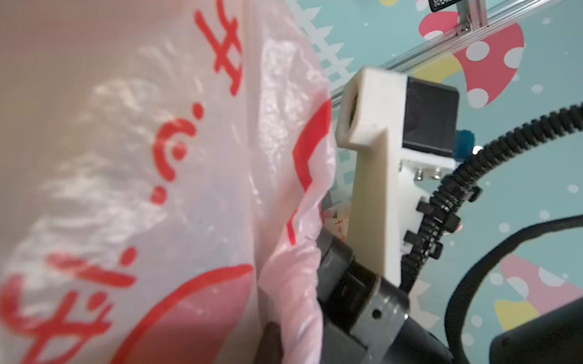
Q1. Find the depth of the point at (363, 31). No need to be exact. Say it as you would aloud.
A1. Seventy-five centimetres

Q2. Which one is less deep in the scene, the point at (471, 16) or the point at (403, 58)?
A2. The point at (471, 16)

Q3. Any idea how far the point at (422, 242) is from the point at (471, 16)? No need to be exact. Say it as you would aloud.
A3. Seventy-five centimetres

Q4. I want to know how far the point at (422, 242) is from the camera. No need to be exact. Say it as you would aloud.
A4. Sixteen centimetres

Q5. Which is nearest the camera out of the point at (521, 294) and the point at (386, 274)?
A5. The point at (386, 274)

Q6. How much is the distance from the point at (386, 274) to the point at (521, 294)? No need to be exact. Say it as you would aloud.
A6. Sixty-five centimetres

